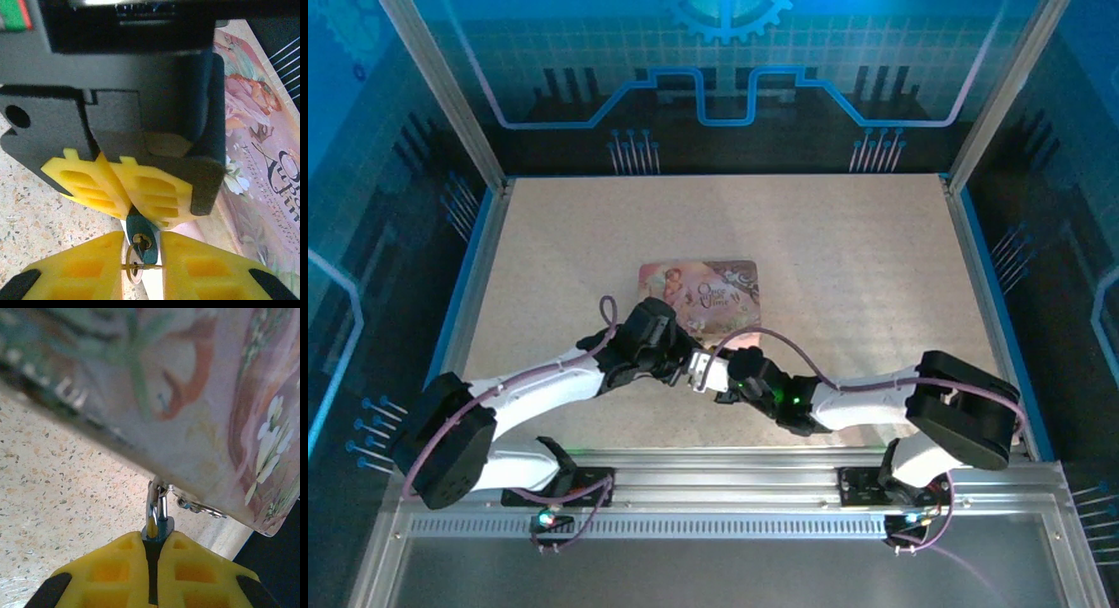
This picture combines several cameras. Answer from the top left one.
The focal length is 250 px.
Find the distance between the thin brassy key @ (136, 269) and the camera.
Answer: ~8.2 centimetres
In terms of distance from the camera, does the point at (49, 218) exceed the point at (276, 86)? True or false?
Answer: false
What's the difference between how far the point at (276, 94) is and how far the point at (0, 172) is from the camera?
Answer: ~9.5 centimetres
